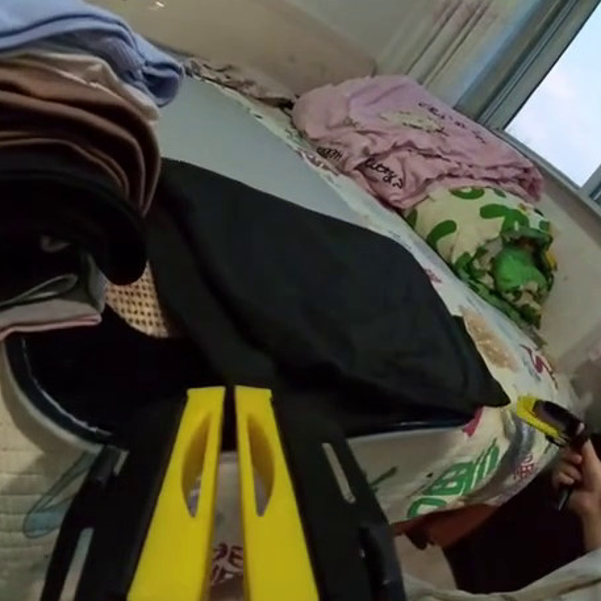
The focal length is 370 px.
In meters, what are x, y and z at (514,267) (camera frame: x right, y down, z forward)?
(1.012, -0.193, 1.634)

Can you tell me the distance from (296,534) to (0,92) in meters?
0.249

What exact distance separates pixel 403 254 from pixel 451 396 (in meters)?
0.428

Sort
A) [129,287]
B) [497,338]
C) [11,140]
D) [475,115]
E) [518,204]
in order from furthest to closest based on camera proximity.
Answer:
[475,115] > [518,204] > [497,338] > [129,287] > [11,140]

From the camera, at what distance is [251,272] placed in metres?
0.429

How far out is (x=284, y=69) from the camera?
2.977 m

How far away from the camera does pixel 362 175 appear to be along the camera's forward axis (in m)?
1.641

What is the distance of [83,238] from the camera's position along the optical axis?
7.55 inches

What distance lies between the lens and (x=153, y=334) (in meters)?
0.300

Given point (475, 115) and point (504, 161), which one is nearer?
point (504, 161)

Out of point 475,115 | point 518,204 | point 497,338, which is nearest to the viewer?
point 497,338

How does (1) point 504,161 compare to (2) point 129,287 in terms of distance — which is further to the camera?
(1) point 504,161

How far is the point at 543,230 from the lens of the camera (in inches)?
65.10

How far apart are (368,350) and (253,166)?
0.614 metres

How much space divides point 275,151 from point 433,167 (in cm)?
82.8

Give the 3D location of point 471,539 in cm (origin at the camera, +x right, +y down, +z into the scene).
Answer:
(75.3, 91.5, 123.2)

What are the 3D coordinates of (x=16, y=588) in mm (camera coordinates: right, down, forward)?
(-240, 240, 185)

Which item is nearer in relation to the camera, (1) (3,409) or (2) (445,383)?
(1) (3,409)

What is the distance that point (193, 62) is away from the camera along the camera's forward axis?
210.5 cm

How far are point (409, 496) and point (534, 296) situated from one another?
1657mm

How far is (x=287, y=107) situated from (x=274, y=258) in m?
2.505

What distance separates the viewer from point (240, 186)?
2.004 feet

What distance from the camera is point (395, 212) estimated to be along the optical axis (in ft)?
5.444
